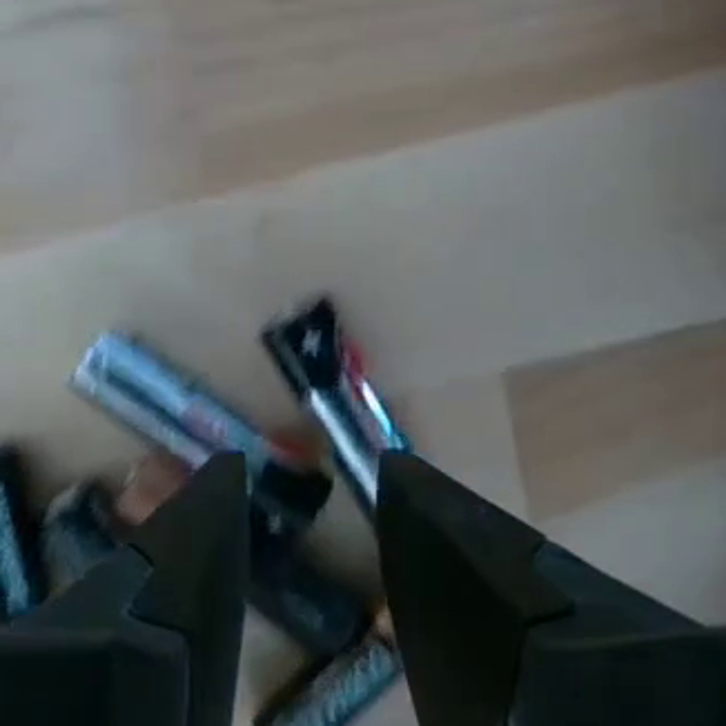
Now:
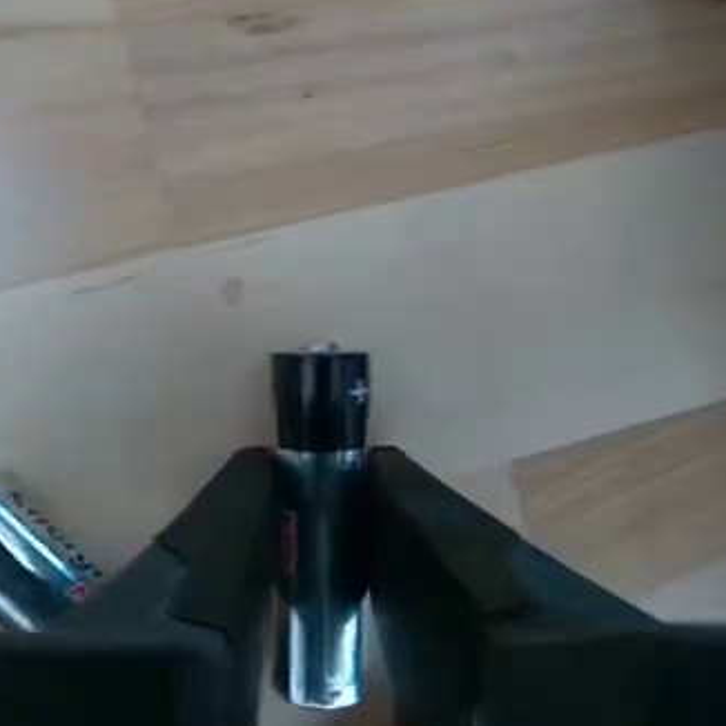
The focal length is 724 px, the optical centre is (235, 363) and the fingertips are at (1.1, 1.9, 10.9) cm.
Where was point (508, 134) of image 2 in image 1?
[517, 81]
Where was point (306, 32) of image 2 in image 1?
out of view
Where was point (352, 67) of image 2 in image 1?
[370, 27]
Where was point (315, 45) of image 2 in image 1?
[337, 8]
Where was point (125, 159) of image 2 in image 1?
[178, 115]
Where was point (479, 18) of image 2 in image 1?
out of view
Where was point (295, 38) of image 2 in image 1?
[319, 2]
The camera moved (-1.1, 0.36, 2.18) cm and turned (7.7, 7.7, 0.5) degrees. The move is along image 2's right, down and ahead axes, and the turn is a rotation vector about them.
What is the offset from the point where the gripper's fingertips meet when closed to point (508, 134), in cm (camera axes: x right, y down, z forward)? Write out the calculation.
Same point in image 1: (517, 81)
Lens distortion: small
Corrected for the turn = (517, 81) rotated by (-7.7, -7.7, -0.5) degrees = (399, 195)
Disparity in x = 399 - 508 = -109 px
Pixels from centre = 399 - 235 = 164 px
Depth = (focal length * move right - pixels from centre * move ahead) / disparity = (724 * (-1.1) - 164 * 2.18) / (-109) = (-796.4 - 357.52) / (-109) = -1153.92 / (-109) = 10.6 cm
Right of the camera = (x - centre x) * depth / focal length = (508 - 235) * 10.6 / 724 = 4.0 cm
Down from the camera = (y - centre y) * depth / focal length = (134 - 363) * 10.6 / 724 = -3.4 cm
From the fingertips = (right, down, depth) - fingertips = (4.0, -3.4, 10.6) - (1.1, 1.9, 10.9) = (2.9, -5.3, -0.3) cm
Would closing now pinch that exact spot? no
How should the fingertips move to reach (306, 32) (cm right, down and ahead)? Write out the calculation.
Same point in image 1: out of view, so can't triangulate
Estimated depth ≈ 9.8 cm
Right of the camera = (x - centre x) * depth / focal length = (306 - 235) * 9.8 / 724 = 1.0 cm
Down from the camera = (y - centre y) * depth / focal length = (32 - 363) * 9.8 / 724 = -4.5 cm
From the fingertips = (right, down, depth) - fingertips = (1.0, -4.5, 9.8) - (1.1, 1.9, 10.9) = (-0.1, -6.4, -1.1) cm
Would closing now pinch that exact spot? no
